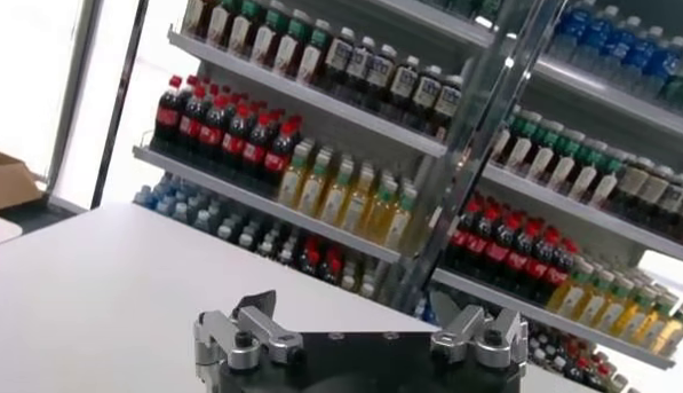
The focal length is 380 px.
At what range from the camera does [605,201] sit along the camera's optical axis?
1.197m

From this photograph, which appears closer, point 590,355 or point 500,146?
point 500,146

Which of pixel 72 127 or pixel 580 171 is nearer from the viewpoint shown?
pixel 580 171

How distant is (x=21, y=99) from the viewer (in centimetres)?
174.1

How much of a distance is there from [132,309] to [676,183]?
58.75 inches

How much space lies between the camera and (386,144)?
1451 millimetres

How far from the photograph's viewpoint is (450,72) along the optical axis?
130.7 cm

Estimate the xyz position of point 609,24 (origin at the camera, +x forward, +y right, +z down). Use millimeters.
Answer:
(1056, 746, -478)

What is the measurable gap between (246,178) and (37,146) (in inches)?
53.78

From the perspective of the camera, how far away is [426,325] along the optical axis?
2.239 ft

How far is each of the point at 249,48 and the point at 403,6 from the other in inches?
18.11

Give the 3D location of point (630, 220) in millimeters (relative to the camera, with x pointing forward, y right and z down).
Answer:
(1190, 917, 76)

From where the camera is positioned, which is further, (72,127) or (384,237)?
(72,127)

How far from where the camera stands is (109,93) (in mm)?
1741

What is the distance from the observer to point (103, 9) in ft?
5.463

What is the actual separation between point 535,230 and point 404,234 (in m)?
0.417

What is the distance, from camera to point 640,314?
1213 mm

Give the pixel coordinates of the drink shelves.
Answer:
[344,117]
